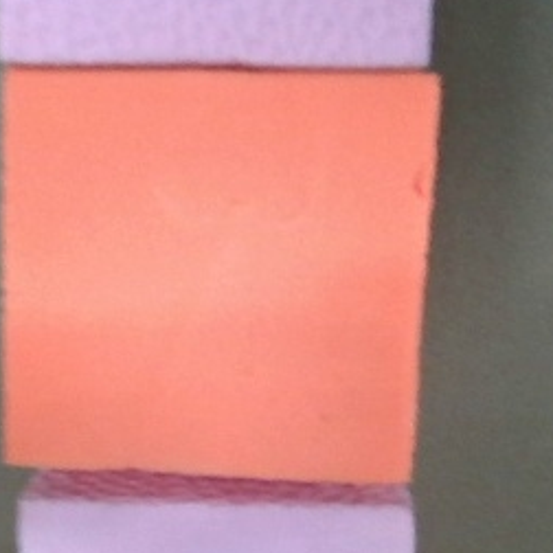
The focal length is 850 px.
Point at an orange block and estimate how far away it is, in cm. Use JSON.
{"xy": [216, 229], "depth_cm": 12.0}
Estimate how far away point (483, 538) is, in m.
0.182
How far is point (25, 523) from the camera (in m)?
0.128
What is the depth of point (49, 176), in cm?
12.0
